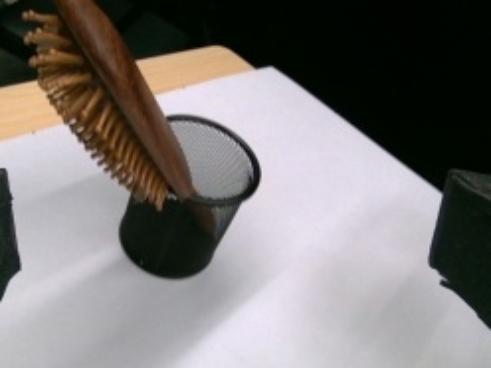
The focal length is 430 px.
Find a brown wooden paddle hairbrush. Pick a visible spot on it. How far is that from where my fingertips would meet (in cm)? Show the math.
Where the fingertips would meet: at (234, 191), depth ≈ 11.2 cm
Brown wooden paddle hairbrush: at (92, 82), depth ≈ 17.8 cm
Ahead = object depth - fingertip depth = 17.8 - 11.2 = 6.6 cm
Right of the fingertips ≈ -5.3 cm
Down from the fingertips ≈ -4.4 cm
Distance = √(ahead² + right² + down²) = √(6.6² + (-5.3)² + (-4.4)²) = 9.5 cm
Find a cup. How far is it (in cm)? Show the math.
Location: (171, 238)
Opposite edges: (153, 274), (225, 128)
Size in the image = √((225 - 153)² + (274 - 128)²) = 163 px
Real size ≈ 12.7 cm
Depth = focal length · real size / size in the image = 430 · 12.7 / 163 = 33.5 cm
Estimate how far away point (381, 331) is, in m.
0.369
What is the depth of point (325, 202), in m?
0.468
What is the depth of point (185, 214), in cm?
28.9
